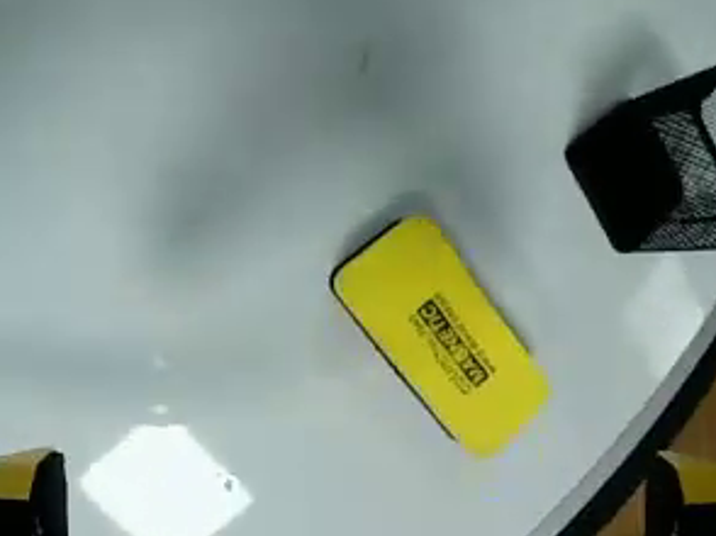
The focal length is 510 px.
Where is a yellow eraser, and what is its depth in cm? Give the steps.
Location: (405, 288)
Endpoints: (399, 373), (490, 303)
Size in the image = sqrt((490 - 399)^2 + (373 - 303)^2) = 115 px
Physical size ≈ 5.0 cm
Distance from the camera = focal length * physical size / size in the image = 510 * 5.0 / 115 = 22.2 cm
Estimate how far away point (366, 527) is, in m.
0.225
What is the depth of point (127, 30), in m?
0.212
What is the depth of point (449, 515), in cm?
23.5
